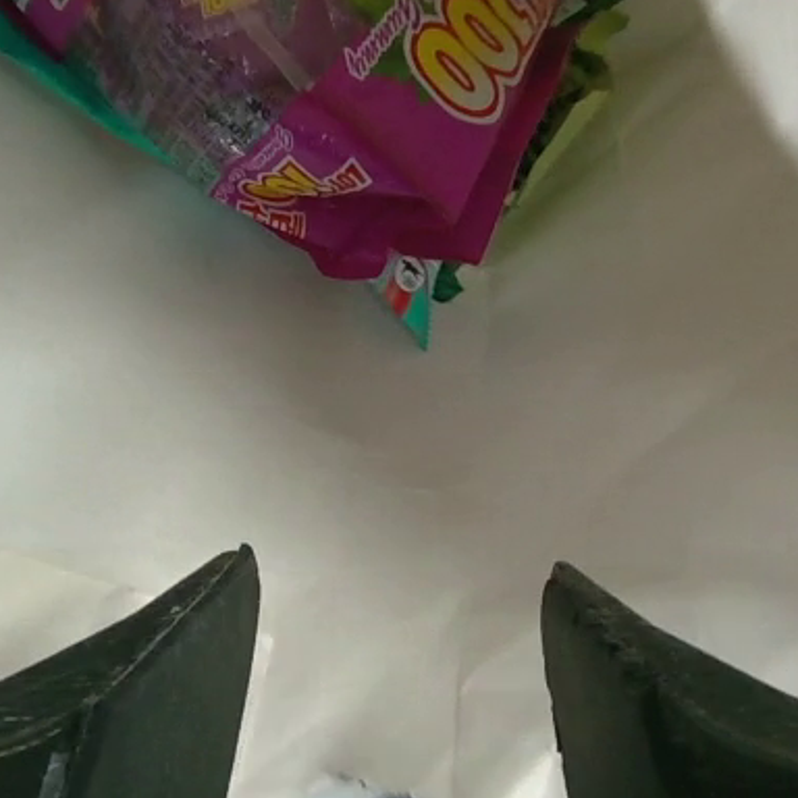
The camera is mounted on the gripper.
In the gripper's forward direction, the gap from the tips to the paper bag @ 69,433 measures 8.2 centimetres.
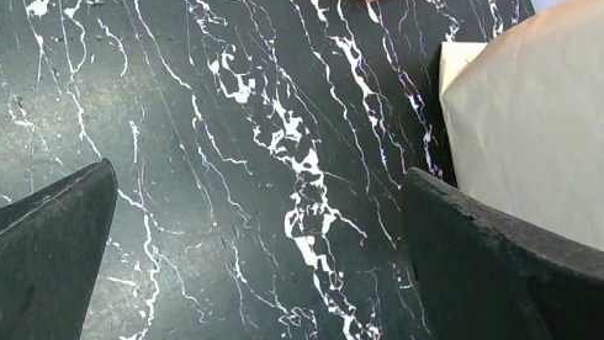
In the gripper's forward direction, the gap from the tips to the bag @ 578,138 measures 14.7 centimetres.
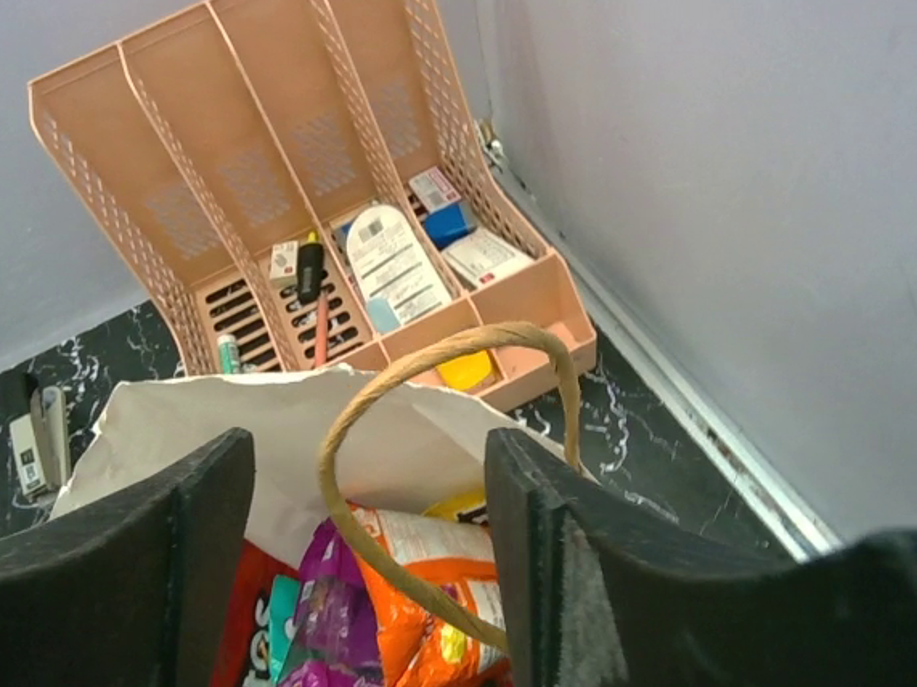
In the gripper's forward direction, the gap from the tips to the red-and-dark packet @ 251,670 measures 1.2 centimetres.
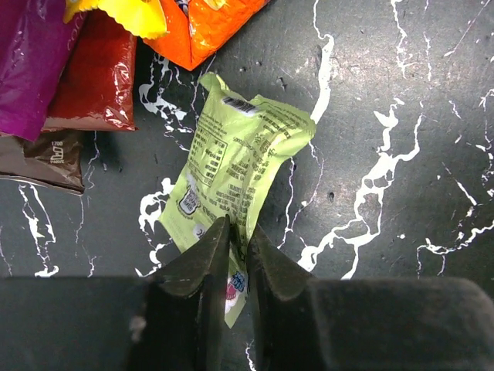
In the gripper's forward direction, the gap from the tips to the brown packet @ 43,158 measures 3.3 centimetres.
